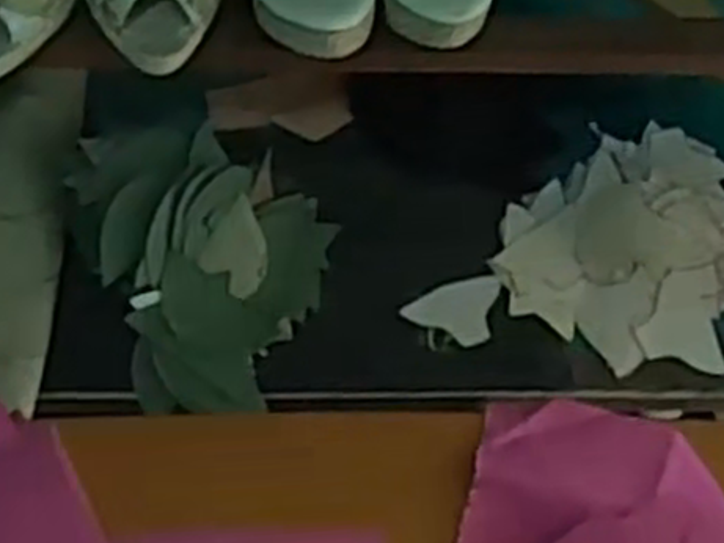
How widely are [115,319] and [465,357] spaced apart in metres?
0.268

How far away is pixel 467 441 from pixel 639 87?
49.3cm

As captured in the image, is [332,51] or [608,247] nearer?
[332,51]

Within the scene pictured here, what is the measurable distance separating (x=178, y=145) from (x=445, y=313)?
0.806 ft

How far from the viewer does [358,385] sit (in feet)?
3.104

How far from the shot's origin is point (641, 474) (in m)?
0.799

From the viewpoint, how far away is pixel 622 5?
3.896 ft

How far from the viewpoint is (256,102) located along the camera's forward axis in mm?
1098

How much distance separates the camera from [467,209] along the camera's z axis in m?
1.031

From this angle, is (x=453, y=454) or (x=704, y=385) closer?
(x=453, y=454)

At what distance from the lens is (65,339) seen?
0.944 meters

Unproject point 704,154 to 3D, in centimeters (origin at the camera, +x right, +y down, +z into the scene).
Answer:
(27.5, -9.5, 98.8)

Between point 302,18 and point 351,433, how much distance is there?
27.3 cm

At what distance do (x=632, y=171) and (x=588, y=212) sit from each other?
48mm

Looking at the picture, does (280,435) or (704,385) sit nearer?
(280,435)

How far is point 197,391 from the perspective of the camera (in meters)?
0.930

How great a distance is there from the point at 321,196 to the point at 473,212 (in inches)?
5.01

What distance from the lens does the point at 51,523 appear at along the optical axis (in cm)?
77.9

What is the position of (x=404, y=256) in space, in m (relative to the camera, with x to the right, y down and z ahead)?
(0.035, -0.013, 1.007)

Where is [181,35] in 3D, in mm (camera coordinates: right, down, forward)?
(-116, -152, 785)

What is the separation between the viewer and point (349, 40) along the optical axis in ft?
2.551
